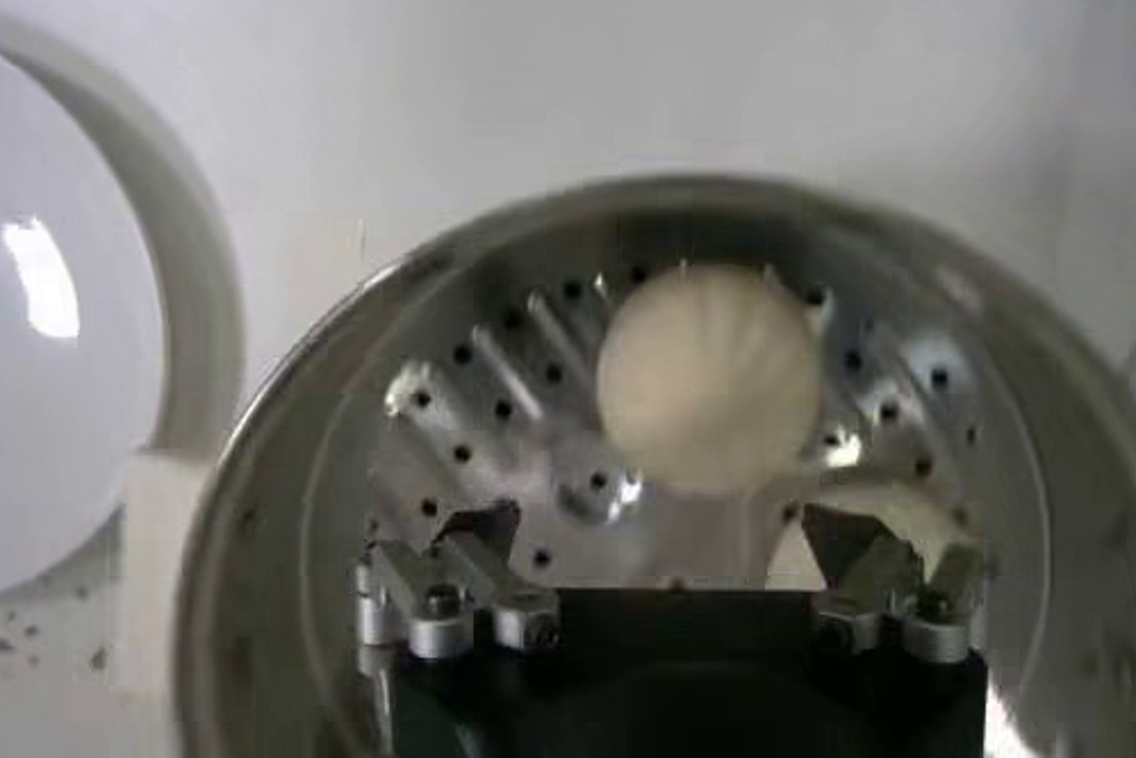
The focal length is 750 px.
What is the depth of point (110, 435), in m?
0.414
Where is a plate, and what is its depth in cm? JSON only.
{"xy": [23, 290], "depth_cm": 40.4}
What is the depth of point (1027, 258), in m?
0.417
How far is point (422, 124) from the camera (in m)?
0.396
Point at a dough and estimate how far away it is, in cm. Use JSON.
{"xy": [706, 356], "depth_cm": 22.9}
